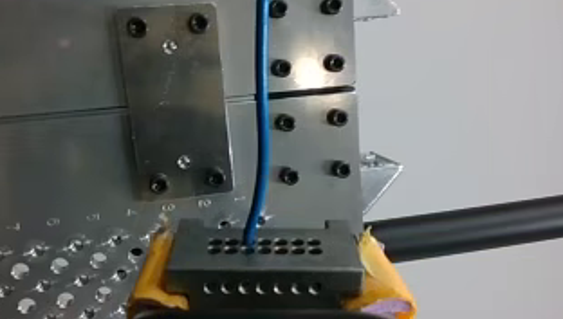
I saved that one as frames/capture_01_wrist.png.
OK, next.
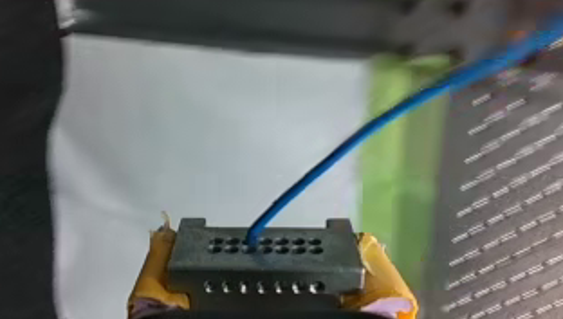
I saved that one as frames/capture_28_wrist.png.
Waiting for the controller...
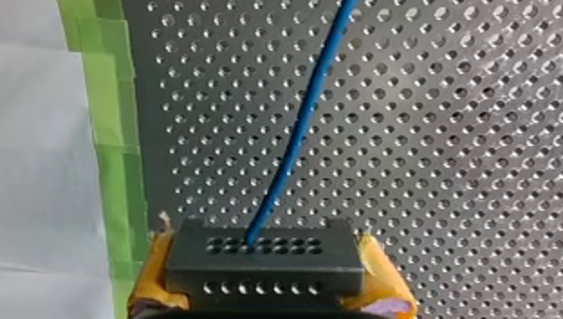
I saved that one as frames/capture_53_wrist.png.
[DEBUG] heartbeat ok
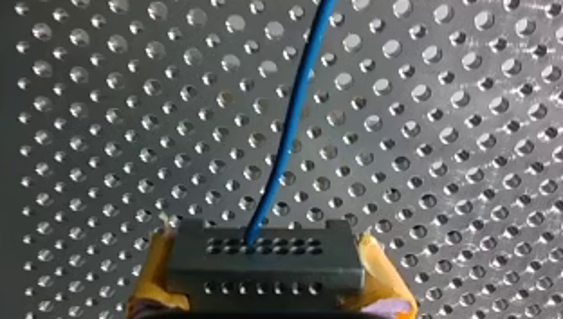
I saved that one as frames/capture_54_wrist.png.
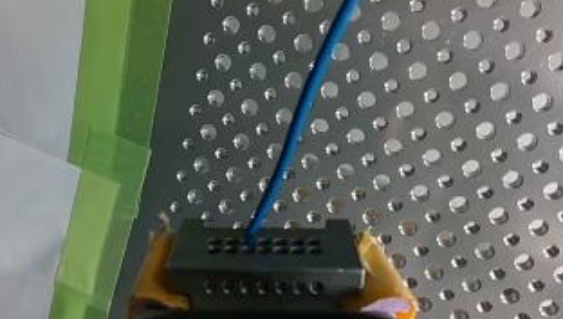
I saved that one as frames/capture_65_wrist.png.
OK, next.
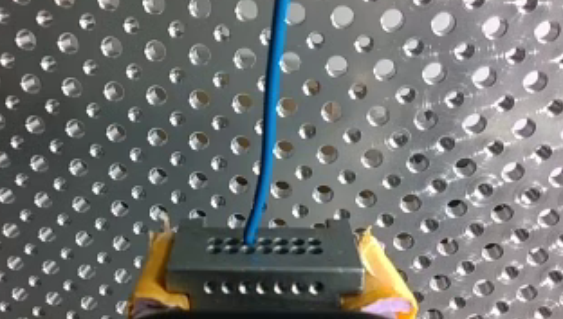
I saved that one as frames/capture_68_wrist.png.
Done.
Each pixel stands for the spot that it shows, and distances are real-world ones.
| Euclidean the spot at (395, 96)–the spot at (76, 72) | 0.144 meters. |
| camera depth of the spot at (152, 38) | 0.238 meters. |
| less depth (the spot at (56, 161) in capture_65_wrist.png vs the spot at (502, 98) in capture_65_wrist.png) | The spot at (502, 98) in capture_65_wrist.png. |
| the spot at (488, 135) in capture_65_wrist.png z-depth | 0.277 meters. |
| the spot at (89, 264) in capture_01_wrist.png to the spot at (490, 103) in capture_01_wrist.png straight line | 0.267 meters. |
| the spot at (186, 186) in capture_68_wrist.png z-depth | 0.261 meters. |
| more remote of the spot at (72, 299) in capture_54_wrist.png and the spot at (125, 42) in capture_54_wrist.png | The spot at (72, 299) in capture_54_wrist.png. |
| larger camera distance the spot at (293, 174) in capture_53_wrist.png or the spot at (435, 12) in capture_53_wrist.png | The spot at (293, 174) in capture_53_wrist.png. |
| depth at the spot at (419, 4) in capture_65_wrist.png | 0.273 meters. |
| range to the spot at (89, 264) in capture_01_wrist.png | 0.289 meters. |
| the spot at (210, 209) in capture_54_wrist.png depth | 0.318 meters. |
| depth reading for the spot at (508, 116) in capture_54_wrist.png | 0.289 meters. |
